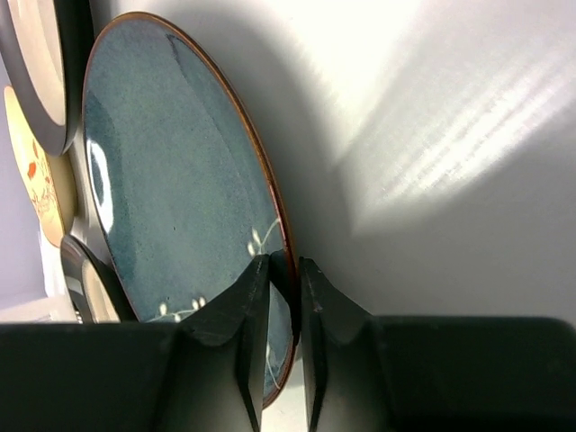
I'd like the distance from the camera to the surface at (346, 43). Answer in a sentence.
Measured from the camera, the surface at (346, 43) is 11 centimetres away.
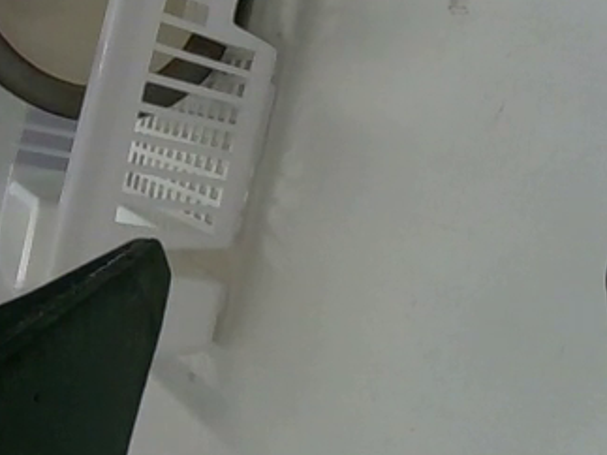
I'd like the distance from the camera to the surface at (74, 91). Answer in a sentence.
Measured from the camera, the surface at (74, 91) is 55 centimetres away.
